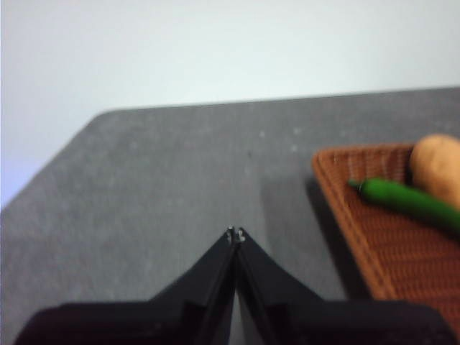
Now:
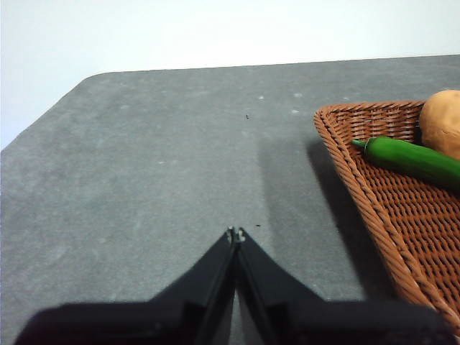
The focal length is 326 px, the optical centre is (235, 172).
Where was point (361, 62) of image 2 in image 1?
[357, 96]
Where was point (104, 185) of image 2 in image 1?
[117, 225]
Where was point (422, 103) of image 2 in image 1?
[412, 148]
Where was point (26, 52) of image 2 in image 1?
[41, 91]
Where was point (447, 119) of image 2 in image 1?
[434, 165]
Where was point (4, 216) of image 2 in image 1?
[25, 257]
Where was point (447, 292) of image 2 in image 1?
hidden
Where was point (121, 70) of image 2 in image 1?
[129, 107]
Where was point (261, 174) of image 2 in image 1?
[264, 213]
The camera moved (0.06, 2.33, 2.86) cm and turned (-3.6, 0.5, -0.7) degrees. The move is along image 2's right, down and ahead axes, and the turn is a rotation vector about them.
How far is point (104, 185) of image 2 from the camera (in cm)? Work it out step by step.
Match in image 1: (117, 225)
Lens distortion: small
With the camera's turn undone = (117, 225) rotated by (3.6, -0.5, 0.7) degrees = (114, 203)
Shift in y = 203 - 185 = 18 px
Pixels from centre = 203 - 172 = 31 px
Depth = (focal length * move down - pixels from centre * move ahead) / shift = (326 * 2.33 - 31 * 2.86) / 18 = (759.58 - 88.66) / 18 = 670.92 / 18 = 37.3 cm
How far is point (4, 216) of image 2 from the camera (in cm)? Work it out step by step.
Match in image 1: (25, 257)
Lens distortion: small
With the camera's turn undone = (25, 257) rotated by (3.6, -0.5, 0.7) degrees = (23, 233)
Shift in x = 23 - 4 = 19 px
Pixels from centre = 23 - 235 = -212 px
Depth = (focal length * move right - pixels from centre * move ahead) / shift = (326 * 0.06 - (-212) * 2.86) / 19 = (19.56 - (-606.32)) / 19 = 625.88 / 19 = 32.9 cm
